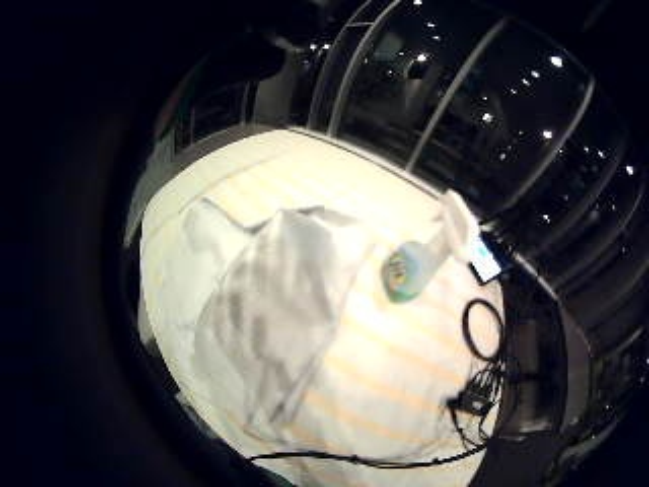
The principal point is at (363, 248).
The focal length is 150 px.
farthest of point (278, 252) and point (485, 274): Point (485, 274)
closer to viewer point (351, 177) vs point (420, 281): Point (420, 281)
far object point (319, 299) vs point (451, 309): Point (451, 309)
